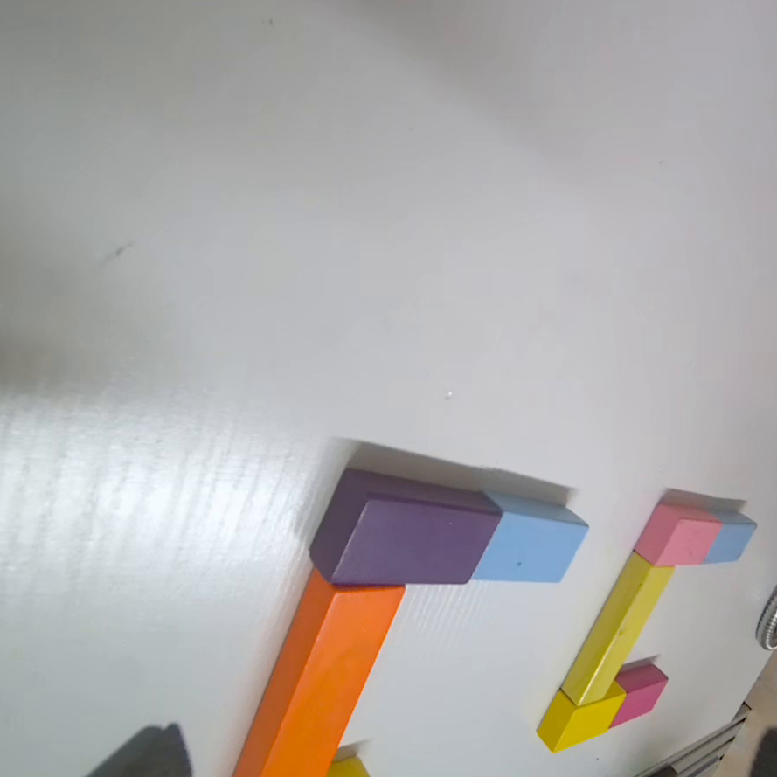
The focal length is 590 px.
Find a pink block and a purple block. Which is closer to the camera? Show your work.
Pink block: pixel (678, 536), depth ≈ 31.1 cm
Purple block: pixel (398, 532), depth ≈ 17.6 cm
Compare the depths: 17.6 < 31.1
Answer: purple block
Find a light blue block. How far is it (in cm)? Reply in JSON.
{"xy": [538, 532], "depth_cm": 22.5}
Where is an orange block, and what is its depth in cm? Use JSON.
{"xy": [341, 623], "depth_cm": 17.9}
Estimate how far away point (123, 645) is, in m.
0.152
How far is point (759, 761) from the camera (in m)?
0.093
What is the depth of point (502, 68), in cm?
14.9
